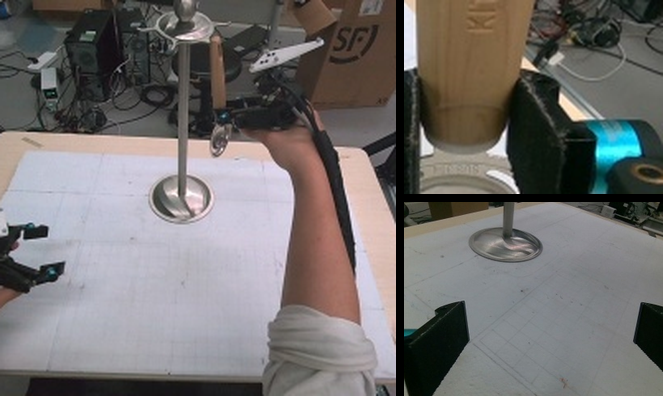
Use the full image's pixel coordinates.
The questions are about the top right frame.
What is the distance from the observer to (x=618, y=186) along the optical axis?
0.071 meters

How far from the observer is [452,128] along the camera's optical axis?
0.102 metres

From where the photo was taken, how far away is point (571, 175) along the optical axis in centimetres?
8.0

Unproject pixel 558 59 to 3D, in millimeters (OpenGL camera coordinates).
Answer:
(73, 125, -1493)

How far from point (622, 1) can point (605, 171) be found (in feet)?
5.601

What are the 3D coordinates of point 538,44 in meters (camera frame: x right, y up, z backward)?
(0.011, 0.186, -1.546)

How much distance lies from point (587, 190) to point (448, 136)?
0.038m

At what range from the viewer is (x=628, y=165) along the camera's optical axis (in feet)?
0.245

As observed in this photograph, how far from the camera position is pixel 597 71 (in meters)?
1.513

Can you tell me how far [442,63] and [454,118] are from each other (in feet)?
0.049

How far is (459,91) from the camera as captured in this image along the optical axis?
96mm

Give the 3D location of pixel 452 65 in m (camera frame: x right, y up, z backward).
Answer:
(-0.018, 0.007, -0.092)

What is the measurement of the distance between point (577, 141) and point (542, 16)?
1.591 meters

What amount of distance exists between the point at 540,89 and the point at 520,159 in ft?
0.055

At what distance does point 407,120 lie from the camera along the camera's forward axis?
81 mm

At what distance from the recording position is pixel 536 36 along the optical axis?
1568 mm

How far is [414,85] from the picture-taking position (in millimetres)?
94
